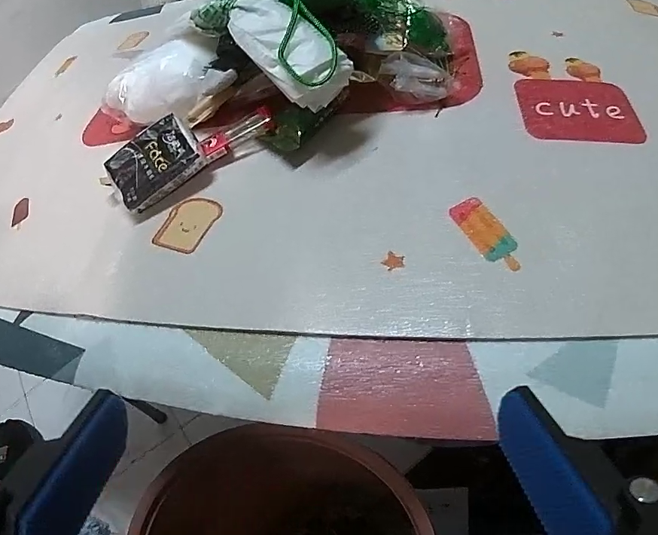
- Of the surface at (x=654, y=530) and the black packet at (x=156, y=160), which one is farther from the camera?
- the black packet at (x=156, y=160)
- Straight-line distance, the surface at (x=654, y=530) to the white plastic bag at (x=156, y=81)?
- around 0.396 m
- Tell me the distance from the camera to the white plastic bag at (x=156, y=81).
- around 0.338 m
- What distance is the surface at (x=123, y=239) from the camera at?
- around 0.302 m
